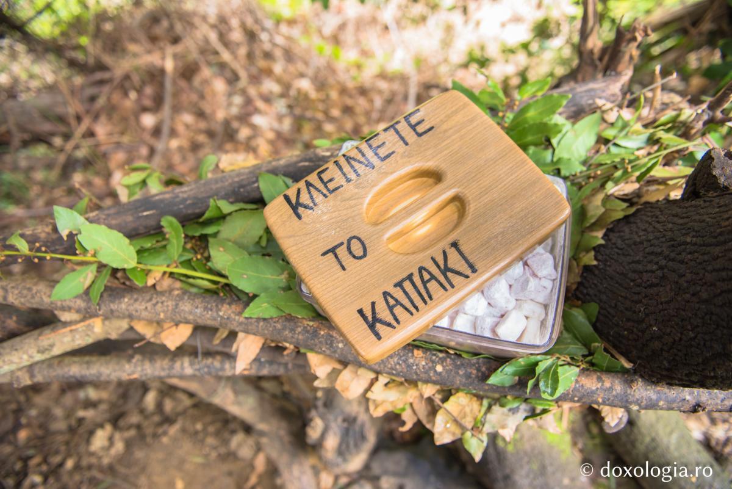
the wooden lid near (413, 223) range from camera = 37 centimeters
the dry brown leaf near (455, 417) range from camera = 44 centimeters
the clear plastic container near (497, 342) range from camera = 36 centimeters
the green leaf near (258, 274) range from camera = 42 centimeters
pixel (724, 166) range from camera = 35 centimeters
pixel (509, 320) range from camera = 36 centimeters
